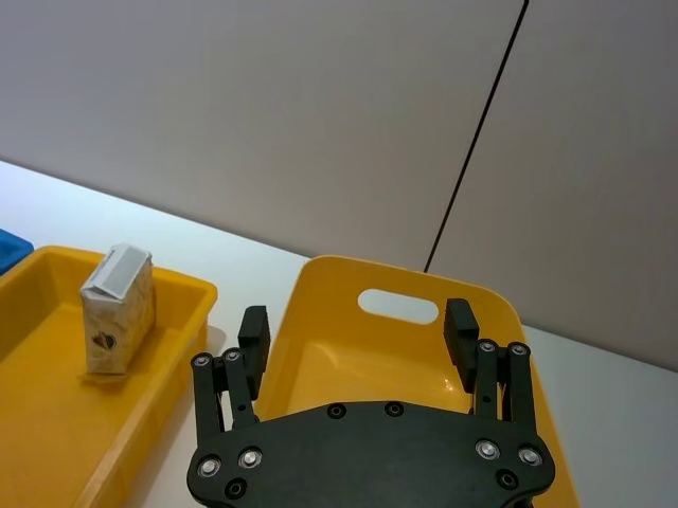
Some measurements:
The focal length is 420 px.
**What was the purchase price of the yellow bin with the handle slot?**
The purchase price of the bin cannot be determined from the photo.

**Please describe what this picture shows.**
The picture shows a black two-fingered gripper in front of a yellow bin with a handle slot, beside a yellow tray holding a small carton, on a white surface against a plain light-coloured wall or panel.

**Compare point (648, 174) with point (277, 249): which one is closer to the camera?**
Point (648, 174).

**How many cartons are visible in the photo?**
There is one carton visible.

